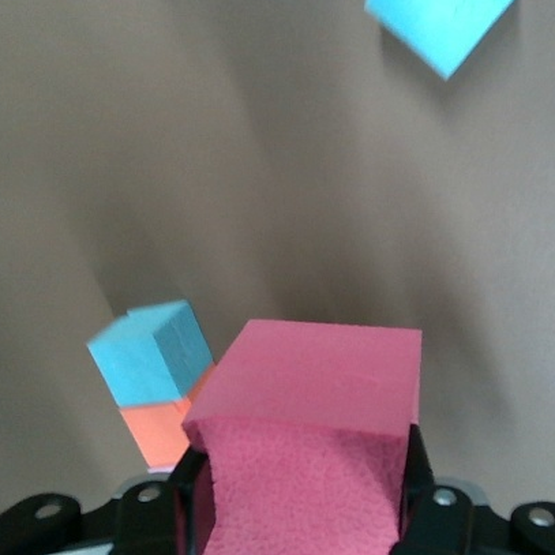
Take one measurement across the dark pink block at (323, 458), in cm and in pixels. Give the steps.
Real size ≈ 5.0 cm
Edge pixels: (209, 453), (402, 463)
Size in the image = √((402 - 209)² + (463 - 453)²) = 193 px
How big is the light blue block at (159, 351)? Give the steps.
Real size ≈ 8.0 cm
Edge pixels: (105, 379), (200, 331)
Size in the image = √((200 - 105)² + (379 - 331)²) = 106 px
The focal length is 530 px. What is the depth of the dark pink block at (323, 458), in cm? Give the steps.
Distance from the camera = focal length × real size / size in the image = 530 × 5.0 / 193 = 13.7 cm
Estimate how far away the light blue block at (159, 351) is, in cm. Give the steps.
Distance from the camera = focal length × real size / size in the image = 530 × 8.0 / 106 = 40.0 cm
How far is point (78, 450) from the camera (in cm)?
53.7
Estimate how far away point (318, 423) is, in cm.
12.7
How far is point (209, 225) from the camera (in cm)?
40.9
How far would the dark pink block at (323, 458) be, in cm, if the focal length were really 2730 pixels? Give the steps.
Distance from the camera = focal length × real size / size in the image = 2730 × 5.0 / 193 = 70.7 cm
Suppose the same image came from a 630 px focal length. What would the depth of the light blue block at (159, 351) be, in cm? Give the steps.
Distance from the camera = focal length × real size / size in the image = 630 × 8.0 / 106 = 47.5 cm
